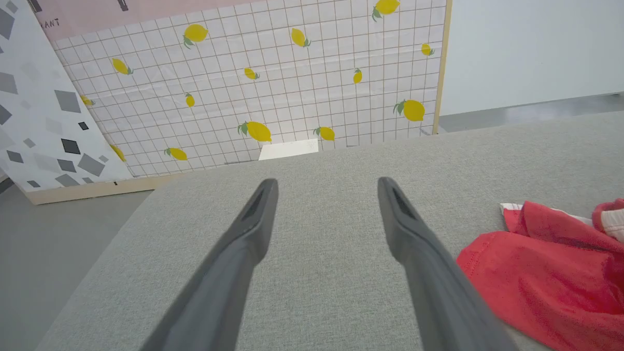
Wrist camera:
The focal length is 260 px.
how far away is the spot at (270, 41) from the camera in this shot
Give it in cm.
About 78 centimeters

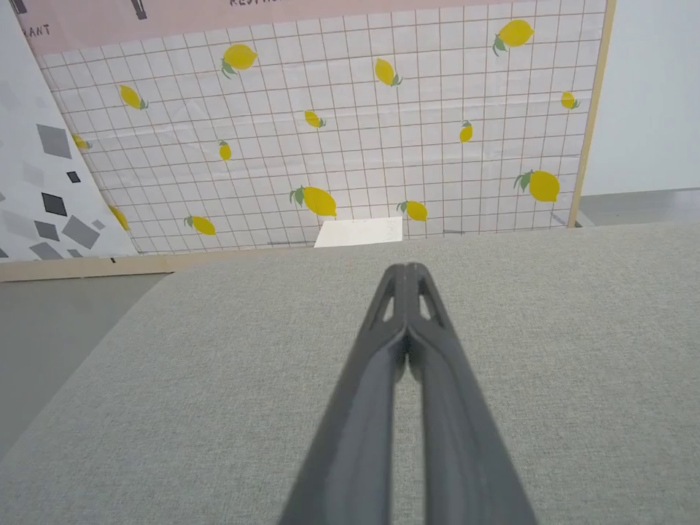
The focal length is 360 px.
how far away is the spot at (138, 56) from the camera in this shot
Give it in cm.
About 80 centimeters

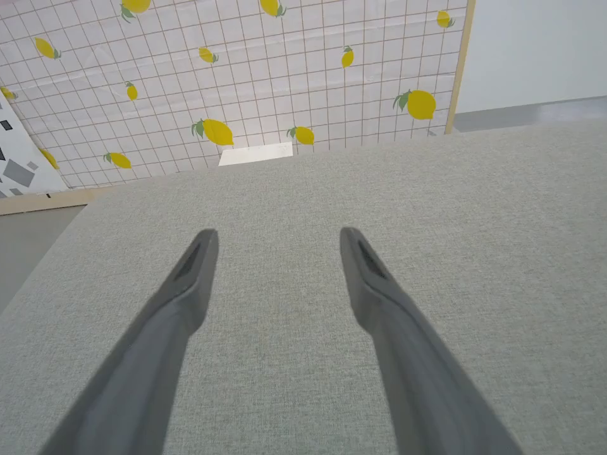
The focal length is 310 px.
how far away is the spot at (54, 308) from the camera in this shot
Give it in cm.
About 27 centimeters

